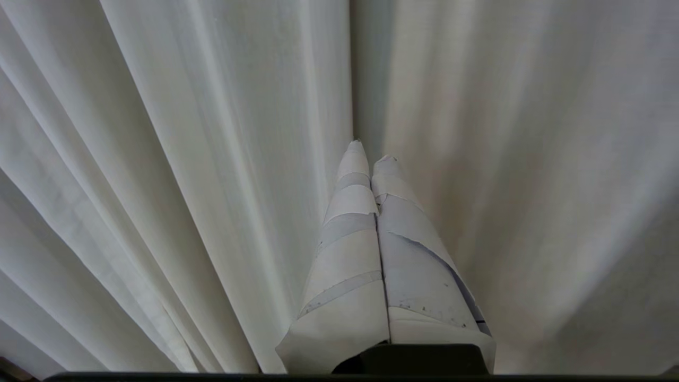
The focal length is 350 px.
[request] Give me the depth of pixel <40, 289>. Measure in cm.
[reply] Roughly 54.3 cm.
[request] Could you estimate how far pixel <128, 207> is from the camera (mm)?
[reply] Roughly 466 mm.
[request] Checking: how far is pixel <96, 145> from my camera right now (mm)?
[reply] Roughly 404 mm.
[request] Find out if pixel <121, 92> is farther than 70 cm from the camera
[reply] No.
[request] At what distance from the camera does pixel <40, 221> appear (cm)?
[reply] Roughly 47.3 cm.
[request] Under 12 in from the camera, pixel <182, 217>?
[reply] No.
